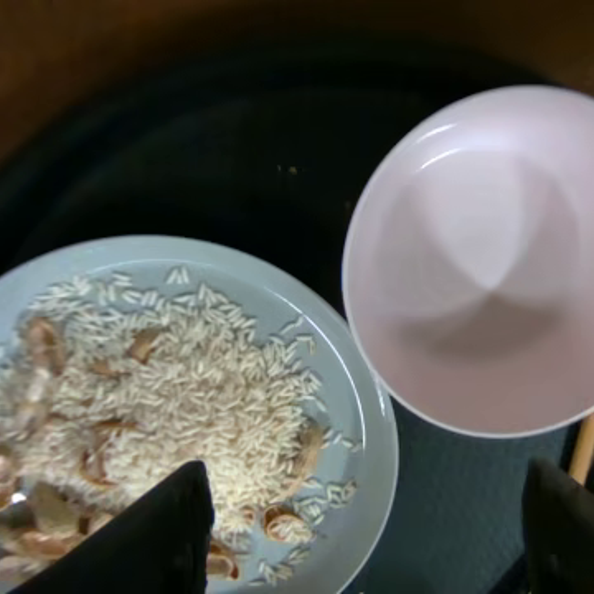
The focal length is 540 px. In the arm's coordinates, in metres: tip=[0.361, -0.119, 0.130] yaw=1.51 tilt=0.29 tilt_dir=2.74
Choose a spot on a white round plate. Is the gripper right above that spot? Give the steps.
White round plate: at (339, 353)
Spot straight below the gripper: (339, 331)
Gap right in the image ~ 0.001 m
Gap up in the image ~ -0.013 m
Image right, in the arm's axes = (cos(yaw), sin(yaw)) = (cos(1.51), sin(1.51)) = (0.061, 0.998)
Image up, in the arm's axes = (-sin(yaw), cos(yaw)) = (-0.998, 0.061)
Move = gap right * image right + gap up * image up = 0.001 * (0.061, 0.998) + (-0.013) * (-0.998, 0.061) = (0.013, 0.000) m
Goal = tip + move = (0.361, -0.119) + (0.013, 0.000) = (0.374, -0.119) m
Distance to move = sqrt(0.013**2 + 0.000**2) = 0.013 m
Lined up (within 0.02 m)? 0.013 < 0.02, so yes
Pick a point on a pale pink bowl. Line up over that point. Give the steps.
Pale pink bowl: at (517, 261)
Spot straight below the gripper: (339, 331)
Gap right in the image ~ 0.076 m
Gap up in the image ~ 0.026 m
Image right, in the arm's axes = (cos(yaw), sin(yaw)) = (cos(1.51), sin(1.51)) = (0.061, 0.998)
Image up, in the arm's axes = (-sin(yaw), cos(yaw)) = (-0.998, 0.061)
Move = gap right * image right + gap up * image up = 0.076 * (0.061, 0.998) + 0.026 * (-0.998, 0.061) = (-0.021, 0.077) m
Goal = tip + move = (0.361, -0.119) + (-0.021, 0.077) = (0.340, -0.042) m
Distance to move = sqrt((-0.021)**2 + 0.077**2) = 0.080 m
Lined up to begin with (within 0.02 m)? 0.080 >= 0.02, so no
